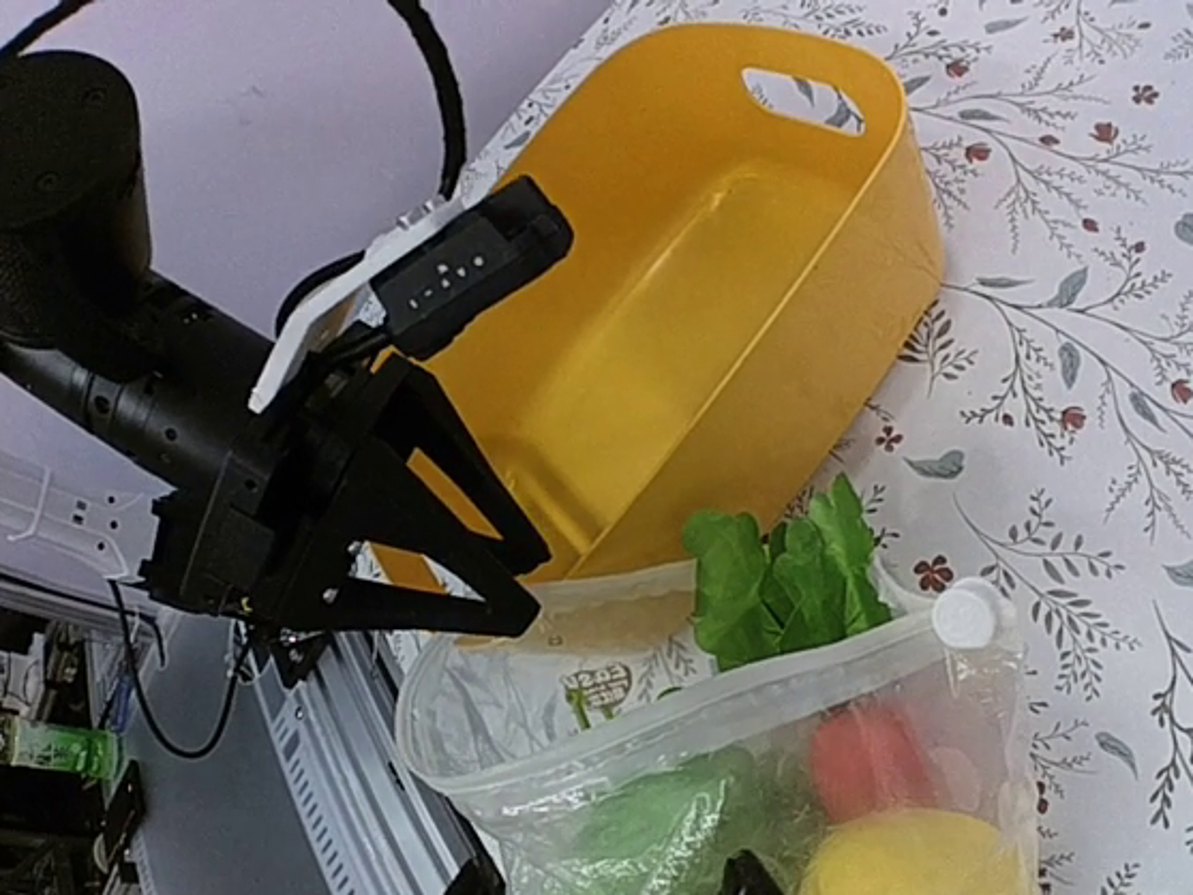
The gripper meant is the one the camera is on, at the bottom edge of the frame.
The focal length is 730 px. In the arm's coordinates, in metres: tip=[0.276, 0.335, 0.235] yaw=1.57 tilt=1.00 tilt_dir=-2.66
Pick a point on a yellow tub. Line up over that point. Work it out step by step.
Yellow tub: pixel (750, 272)
Going straight down, the gripper lands at: (930, 804)
Gap right in the image ≈ -0.048 m
Gap up in the image ≈ 0.288 m
Image right, in the arm's axes = (cos(yaw), sin(yaw)) = (cos(1.57), sin(1.57)) = (0.001, 1.000)
Image up, in the arm's axes = (-sin(yaw), cos(yaw)) = (-1.000, 0.001)
Move = gap right × image right + gap up × image up = -0.048 × (0.001, 1.000) + 0.288 × (-1.000, 0.001) = (-0.288, -0.048) m
Target = tip + move = (0.276, 0.335) + (-0.288, -0.048) = (-0.012, 0.287) m
Distance to move = √((-0.288)² + (-0.048)²) = 0.292 m
Lined up before the move (within 0.02 m)? 0.292 ≥ 0.02, so no
